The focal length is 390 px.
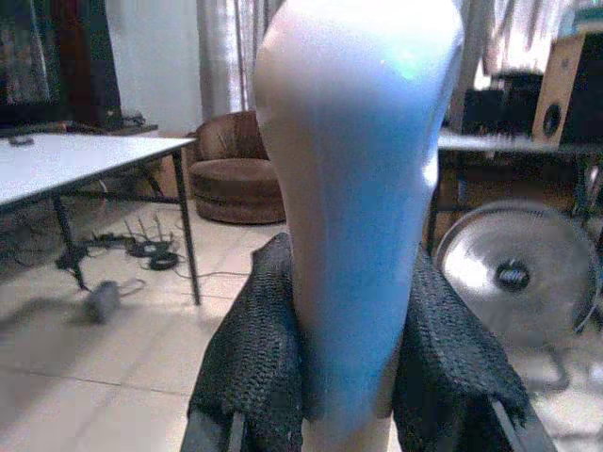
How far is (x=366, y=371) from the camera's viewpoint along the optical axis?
6.6 centimetres

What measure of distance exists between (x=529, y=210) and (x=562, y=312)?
29.3cm

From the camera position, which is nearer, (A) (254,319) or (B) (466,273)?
(A) (254,319)

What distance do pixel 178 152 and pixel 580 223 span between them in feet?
4.011

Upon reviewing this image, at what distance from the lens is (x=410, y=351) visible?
0.224 feet

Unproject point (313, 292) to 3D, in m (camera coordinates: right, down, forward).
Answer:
(0.001, 0.010, 0.060)

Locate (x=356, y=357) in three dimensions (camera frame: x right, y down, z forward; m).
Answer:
(0.009, 0.022, 0.063)

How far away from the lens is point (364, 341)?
6.2 centimetres

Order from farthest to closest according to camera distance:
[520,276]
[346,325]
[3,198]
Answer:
[520,276] → [3,198] → [346,325]

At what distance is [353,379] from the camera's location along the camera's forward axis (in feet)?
0.217

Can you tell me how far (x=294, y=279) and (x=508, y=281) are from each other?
3.646ft

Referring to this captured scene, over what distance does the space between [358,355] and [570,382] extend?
4.251 feet

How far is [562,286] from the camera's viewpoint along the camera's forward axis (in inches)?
40.31

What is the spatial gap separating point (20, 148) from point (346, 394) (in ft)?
4.358

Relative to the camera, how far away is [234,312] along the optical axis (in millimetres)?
76

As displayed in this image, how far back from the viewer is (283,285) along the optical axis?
0.070m

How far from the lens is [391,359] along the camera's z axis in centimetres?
6.8

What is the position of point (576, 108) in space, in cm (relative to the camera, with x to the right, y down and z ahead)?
(74.2, -32.1, 103.8)

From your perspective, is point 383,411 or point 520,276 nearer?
point 383,411

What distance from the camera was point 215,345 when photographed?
71mm

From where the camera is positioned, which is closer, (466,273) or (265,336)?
(265,336)

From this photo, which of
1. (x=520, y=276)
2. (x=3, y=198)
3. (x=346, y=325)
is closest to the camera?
(x=346, y=325)
